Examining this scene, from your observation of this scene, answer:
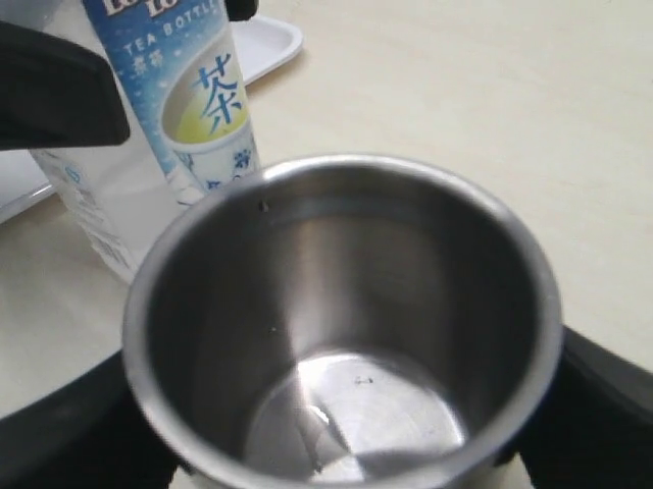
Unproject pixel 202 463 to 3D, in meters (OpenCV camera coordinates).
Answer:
(-0.016, 0.031, 0.067)

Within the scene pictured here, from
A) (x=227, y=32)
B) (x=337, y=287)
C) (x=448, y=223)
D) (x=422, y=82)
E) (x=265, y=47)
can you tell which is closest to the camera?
(x=448, y=223)

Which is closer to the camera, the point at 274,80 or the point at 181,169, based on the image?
the point at 181,169

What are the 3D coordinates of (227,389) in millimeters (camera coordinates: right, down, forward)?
(-23, 38, 116)

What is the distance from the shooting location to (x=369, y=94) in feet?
0.94

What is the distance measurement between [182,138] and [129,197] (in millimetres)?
25

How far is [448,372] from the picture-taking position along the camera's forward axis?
0.12 meters

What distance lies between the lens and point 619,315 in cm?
16.6

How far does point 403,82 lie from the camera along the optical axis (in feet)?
0.95

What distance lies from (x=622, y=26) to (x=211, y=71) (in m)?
0.27

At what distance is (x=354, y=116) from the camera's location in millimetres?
271

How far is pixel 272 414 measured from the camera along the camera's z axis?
0.13 metres

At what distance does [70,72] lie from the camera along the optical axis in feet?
0.37

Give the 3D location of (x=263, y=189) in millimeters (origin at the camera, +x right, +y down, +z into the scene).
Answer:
(-13, -7, 107)

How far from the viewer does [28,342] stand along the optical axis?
0.19 metres

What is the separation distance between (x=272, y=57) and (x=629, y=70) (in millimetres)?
206

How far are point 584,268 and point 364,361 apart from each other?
9.7 cm

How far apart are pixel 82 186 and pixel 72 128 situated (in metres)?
0.03

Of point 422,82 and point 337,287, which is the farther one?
point 422,82

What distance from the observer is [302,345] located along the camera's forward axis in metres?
0.13

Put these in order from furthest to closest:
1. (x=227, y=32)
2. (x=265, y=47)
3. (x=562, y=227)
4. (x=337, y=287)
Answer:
(x=265, y=47)
(x=562, y=227)
(x=227, y=32)
(x=337, y=287)

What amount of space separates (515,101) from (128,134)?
0.20 m

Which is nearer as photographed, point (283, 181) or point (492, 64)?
point (283, 181)
